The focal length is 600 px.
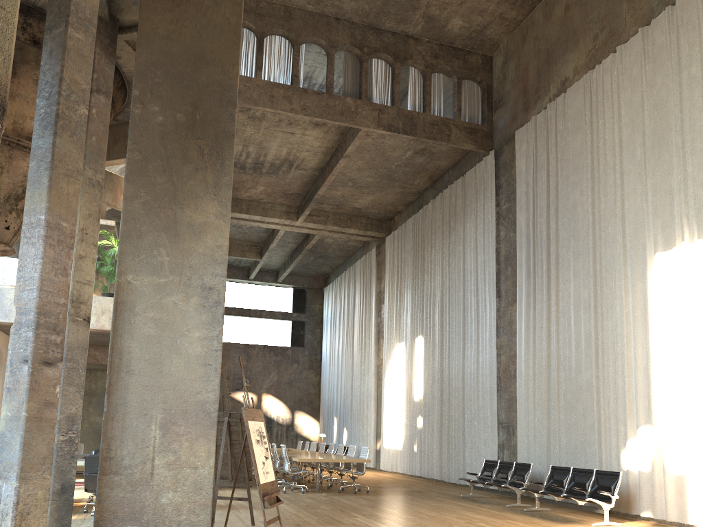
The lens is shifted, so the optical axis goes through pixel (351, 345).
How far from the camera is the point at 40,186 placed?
530 centimetres

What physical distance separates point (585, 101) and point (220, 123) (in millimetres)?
8739

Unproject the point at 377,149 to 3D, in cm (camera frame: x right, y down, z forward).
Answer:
(74, -558, 1725)

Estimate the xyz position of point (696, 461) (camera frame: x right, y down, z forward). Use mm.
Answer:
(5163, 1743, 9030)

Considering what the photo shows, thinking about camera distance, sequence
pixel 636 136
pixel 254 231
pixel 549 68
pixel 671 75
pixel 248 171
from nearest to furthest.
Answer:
pixel 671 75 → pixel 636 136 → pixel 549 68 → pixel 248 171 → pixel 254 231

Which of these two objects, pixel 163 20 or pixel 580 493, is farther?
pixel 580 493

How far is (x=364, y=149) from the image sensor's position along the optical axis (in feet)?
56.5

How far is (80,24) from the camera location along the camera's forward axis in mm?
5614

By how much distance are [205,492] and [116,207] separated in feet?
26.9

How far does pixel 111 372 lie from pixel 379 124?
1118 cm

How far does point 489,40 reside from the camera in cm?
1575

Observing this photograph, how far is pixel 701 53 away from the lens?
9.58 meters

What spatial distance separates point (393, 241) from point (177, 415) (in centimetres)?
1681

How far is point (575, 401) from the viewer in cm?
1181

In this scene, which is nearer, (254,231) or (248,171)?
(248,171)

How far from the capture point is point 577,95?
41.0ft

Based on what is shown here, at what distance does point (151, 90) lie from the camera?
6.42m

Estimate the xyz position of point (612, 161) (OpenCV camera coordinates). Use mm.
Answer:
(4892, -3446, 11329)

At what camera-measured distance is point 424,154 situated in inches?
686

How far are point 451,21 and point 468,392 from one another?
941 centimetres

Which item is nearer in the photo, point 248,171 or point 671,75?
point 671,75

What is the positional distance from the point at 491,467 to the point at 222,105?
9.51 m

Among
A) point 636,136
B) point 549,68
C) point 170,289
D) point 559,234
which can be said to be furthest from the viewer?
point 549,68
